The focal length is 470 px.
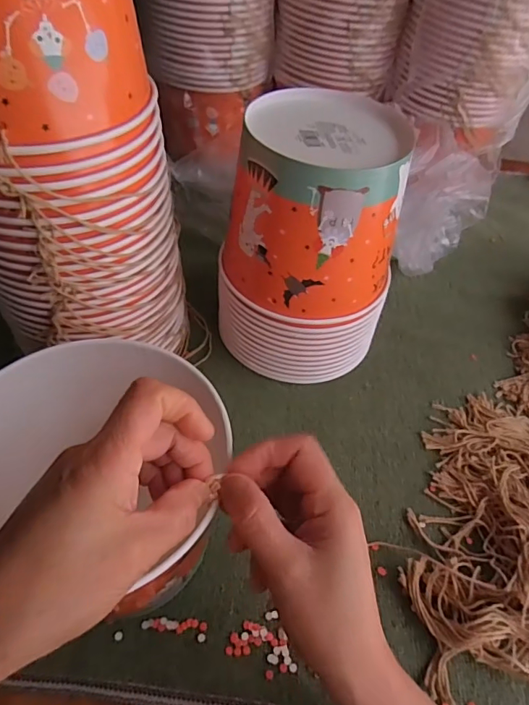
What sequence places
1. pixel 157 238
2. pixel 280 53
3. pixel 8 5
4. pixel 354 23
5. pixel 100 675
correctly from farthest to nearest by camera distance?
pixel 280 53 > pixel 354 23 > pixel 157 238 > pixel 100 675 > pixel 8 5

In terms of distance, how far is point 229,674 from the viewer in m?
0.317

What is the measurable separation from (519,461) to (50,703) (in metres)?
0.402

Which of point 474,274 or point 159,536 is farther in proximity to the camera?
point 474,274

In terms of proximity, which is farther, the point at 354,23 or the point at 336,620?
the point at 354,23

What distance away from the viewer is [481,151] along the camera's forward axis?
619 millimetres

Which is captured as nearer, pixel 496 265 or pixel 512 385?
pixel 512 385

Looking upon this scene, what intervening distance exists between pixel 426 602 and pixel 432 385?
0.213 meters

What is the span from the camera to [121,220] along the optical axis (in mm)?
336

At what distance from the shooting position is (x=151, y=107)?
1.066 ft

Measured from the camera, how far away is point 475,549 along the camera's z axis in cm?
37.1

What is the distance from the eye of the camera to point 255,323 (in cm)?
44.3

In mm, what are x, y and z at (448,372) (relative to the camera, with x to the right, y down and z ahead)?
(197, 22, 492)

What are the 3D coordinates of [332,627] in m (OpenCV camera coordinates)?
(0.032, 0.131, 0.219)

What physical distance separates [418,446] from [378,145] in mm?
265

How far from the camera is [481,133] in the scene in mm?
596

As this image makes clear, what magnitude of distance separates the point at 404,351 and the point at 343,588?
326 mm

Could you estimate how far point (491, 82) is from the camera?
0.549 m

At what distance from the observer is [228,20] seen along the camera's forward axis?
1.776ft

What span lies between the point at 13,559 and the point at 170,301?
0.291 m

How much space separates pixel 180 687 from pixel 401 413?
290 millimetres

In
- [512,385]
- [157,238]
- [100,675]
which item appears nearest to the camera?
[100,675]

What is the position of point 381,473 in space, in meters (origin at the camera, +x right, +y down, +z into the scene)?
(0.105, 0.109, 0.415)
